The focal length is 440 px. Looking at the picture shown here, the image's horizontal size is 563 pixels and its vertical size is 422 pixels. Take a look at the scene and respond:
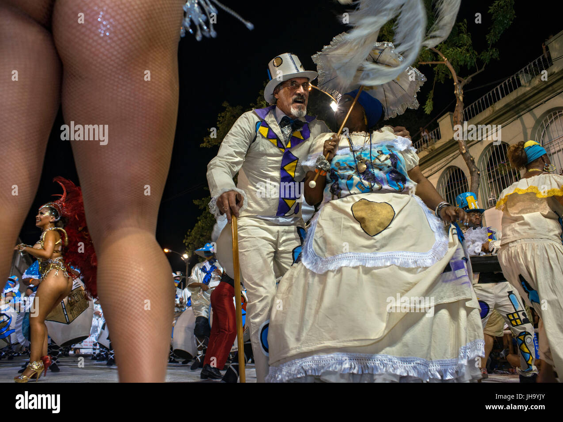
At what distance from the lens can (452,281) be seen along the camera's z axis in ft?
7.71

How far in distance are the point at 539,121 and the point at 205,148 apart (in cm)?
1057

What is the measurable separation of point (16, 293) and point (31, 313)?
5760mm

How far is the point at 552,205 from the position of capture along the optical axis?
13.7 ft

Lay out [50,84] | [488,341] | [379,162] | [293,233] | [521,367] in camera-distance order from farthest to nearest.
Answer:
[488,341] → [521,367] → [293,233] → [379,162] → [50,84]

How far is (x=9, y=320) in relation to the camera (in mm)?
7162

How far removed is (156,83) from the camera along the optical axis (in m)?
1.01

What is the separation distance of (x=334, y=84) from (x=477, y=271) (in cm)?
286

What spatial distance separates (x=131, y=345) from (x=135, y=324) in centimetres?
4

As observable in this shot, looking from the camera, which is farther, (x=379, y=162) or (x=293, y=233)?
(x=293, y=233)

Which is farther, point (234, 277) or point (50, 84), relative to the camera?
point (234, 277)

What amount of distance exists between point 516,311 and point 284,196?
10.4 ft

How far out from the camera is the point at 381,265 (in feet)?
7.69

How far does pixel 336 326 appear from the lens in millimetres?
2229

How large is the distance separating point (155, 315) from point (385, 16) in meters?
2.34

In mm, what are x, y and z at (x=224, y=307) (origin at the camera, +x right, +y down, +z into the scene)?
(-639, 1075, 4912)

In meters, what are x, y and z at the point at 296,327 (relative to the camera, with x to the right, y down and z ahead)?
(0.08, 0.63, 2.39)

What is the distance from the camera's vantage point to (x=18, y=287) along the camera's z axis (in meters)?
10.3

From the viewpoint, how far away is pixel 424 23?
8.77ft

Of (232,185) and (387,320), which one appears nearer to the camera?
(387,320)

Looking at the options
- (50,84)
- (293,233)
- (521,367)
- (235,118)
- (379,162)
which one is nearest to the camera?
(50,84)

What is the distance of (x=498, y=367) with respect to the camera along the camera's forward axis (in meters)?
6.12

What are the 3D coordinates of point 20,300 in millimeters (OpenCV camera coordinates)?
(-5096, 1746, 8555)
